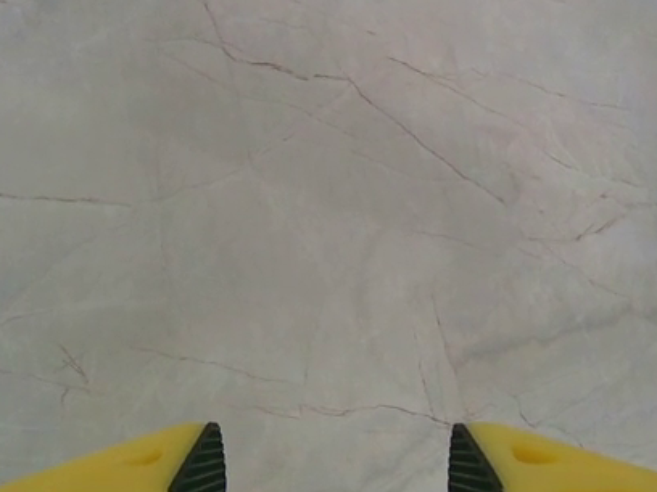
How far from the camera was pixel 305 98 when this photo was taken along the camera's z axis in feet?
0.574

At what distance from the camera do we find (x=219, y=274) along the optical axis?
0.526 ft

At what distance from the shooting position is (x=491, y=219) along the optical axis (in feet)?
0.618

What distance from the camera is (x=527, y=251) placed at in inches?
7.50

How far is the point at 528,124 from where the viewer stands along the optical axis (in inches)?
7.79

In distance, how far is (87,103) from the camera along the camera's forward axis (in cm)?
15.6

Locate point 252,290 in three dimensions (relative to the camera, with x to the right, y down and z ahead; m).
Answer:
(-0.019, 0.011, 0.162)

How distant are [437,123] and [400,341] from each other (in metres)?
0.066

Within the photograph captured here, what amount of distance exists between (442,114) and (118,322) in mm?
108

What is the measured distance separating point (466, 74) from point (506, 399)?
0.321ft

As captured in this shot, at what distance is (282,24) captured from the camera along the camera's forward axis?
0.579ft

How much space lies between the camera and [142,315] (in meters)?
0.153

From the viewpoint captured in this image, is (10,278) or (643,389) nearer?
(10,278)

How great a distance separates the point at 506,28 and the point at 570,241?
72 millimetres

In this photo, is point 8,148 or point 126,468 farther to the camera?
point 8,148

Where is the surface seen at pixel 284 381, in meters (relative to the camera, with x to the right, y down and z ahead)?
(-0.011, 0.034, 0.161)

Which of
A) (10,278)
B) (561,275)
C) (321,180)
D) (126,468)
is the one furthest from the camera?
(561,275)

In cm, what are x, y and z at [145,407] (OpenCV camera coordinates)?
(-4.3, 3.8, 15.0)

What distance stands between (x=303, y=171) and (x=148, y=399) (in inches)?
2.76

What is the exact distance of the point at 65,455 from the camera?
143 mm

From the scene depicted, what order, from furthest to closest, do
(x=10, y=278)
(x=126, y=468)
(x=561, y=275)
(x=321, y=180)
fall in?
1. (x=561, y=275)
2. (x=321, y=180)
3. (x=10, y=278)
4. (x=126, y=468)

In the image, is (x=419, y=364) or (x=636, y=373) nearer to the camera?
(x=419, y=364)

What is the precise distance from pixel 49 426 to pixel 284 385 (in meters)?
0.055
